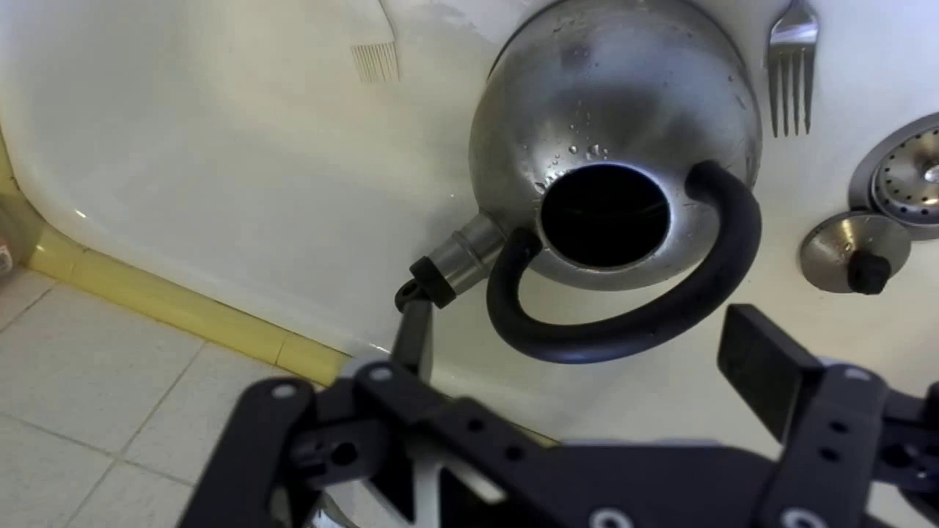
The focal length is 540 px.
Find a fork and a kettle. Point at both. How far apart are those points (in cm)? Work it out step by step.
Fork: pixel (795, 73), depth ≈ 34.9 cm
Kettle: pixel (623, 96), depth ≈ 28.6 cm
Difference across the image ≈ 13.3 cm
Depth difference = 34.9 - 28.6 = 6.3 cm
Total distance = sqrt(difference across the image^2 + depth difference^2) = sqrt(13.3^2 + 6.3^2) = 14.7 cm
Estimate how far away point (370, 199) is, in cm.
46.4
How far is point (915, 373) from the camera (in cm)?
47.4
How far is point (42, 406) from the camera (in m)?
0.33
